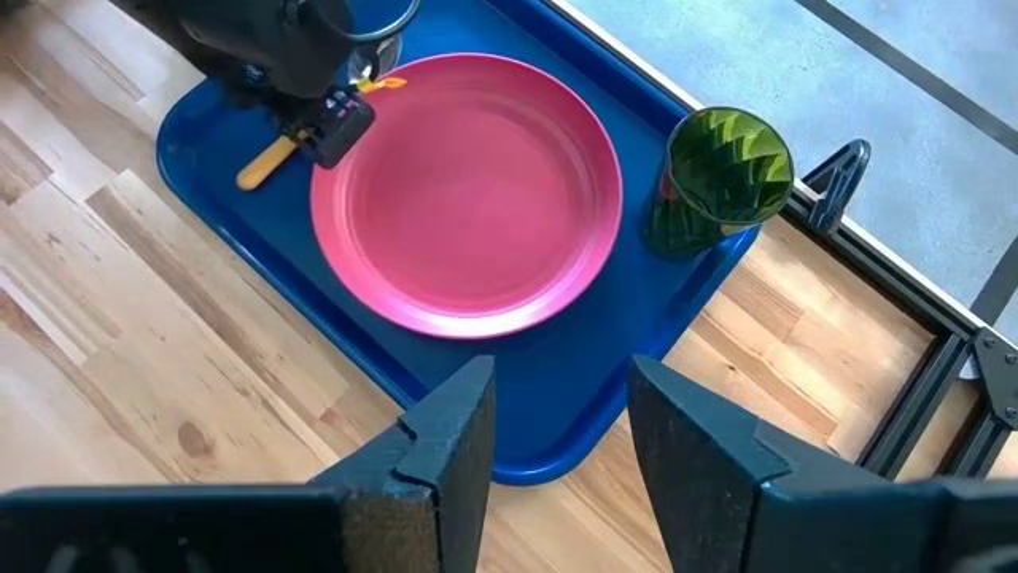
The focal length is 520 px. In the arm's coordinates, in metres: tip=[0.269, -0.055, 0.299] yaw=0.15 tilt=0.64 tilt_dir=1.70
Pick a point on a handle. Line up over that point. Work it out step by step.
Handle: at (263, 159)
Where the gripper would land: (527, 422)
Gap right in the picture ≈ -0.230 m
Gap up in the picture ≈ 0.219 m
Picture right, in the arm's axes = (cos(yaw), sin(yaw)) = (cos(0.15), sin(0.15)) = (0.989, 0.149)
Picture up, in the arm's axes = (-sin(yaw), cos(yaw)) = (-0.149, 0.989)
Move = gap right × picture right + gap up × picture up = -0.230 × (0.989, 0.149) + 0.219 × (-0.149, 0.989) = (-0.260, 0.182) m
New position = tip + move = (0.269, -0.055) + (-0.260, 0.182) = (0.009, 0.127) m
Distance to move = √((-0.260)² + 0.182²) = 0.317 m
Lined up before the move (within 0.02 m)? 0.317 ≥ 0.02, so no
